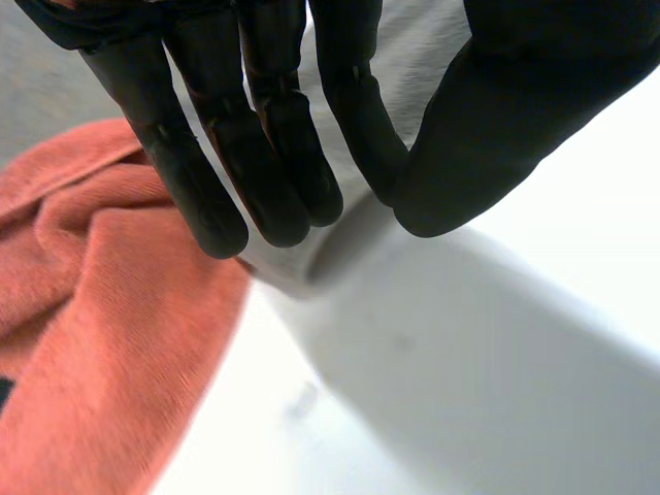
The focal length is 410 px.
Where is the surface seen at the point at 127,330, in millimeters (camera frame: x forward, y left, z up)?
(214, 108, -42)

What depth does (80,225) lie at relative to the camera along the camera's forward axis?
24.9 centimetres

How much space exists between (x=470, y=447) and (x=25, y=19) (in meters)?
0.681

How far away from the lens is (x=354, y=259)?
21.6 centimetres

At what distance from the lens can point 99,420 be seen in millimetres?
205

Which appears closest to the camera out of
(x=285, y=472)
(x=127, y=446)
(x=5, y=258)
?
(x=285, y=472)

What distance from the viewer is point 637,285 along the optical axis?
0.486ft

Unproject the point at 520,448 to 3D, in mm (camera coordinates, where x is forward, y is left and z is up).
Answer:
(140, -66, -69)

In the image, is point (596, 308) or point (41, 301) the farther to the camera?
point (41, 301)

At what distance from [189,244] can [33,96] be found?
46.1 centimetres

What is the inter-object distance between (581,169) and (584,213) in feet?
0.072

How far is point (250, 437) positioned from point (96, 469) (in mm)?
80

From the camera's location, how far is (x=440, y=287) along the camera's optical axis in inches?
6.94

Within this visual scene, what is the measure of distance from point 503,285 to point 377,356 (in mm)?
60

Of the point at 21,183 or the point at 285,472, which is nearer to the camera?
the point at 285,472

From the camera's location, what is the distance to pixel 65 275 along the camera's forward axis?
22.8 cm

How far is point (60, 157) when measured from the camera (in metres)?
0.286

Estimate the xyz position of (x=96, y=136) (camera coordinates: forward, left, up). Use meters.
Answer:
(0.292, 0.171, 0.083)

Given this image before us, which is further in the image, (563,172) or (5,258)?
(5,258)

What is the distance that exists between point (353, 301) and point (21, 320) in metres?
0.193

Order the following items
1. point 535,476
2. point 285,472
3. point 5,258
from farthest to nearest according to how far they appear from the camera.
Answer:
point 5,258, point 285,472, point 535,476

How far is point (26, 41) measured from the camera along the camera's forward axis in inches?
20.48

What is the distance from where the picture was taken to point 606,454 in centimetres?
13.0
